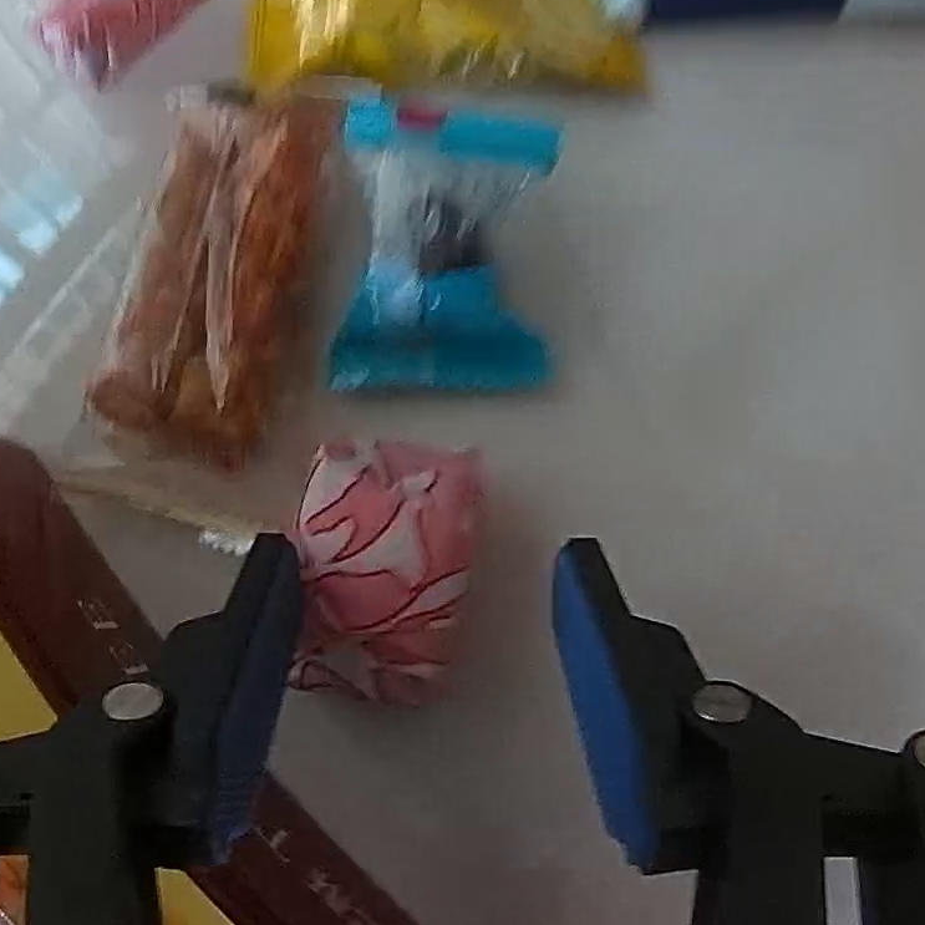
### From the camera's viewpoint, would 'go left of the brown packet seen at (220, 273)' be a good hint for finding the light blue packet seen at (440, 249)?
No

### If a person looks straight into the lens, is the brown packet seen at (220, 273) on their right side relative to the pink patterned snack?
Yes

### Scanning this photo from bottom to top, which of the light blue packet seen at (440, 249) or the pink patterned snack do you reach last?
The light blue packet

